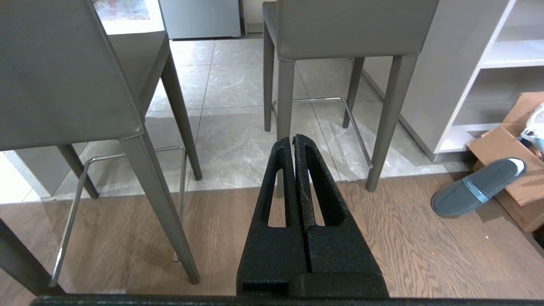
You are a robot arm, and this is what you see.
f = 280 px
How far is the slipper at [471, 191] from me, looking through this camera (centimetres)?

89.5 centimetres

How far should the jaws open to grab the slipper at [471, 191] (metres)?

0.097 metres

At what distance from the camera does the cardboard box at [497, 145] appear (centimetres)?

93.7 centimetres

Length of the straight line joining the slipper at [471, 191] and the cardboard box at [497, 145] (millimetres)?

200 millimetres

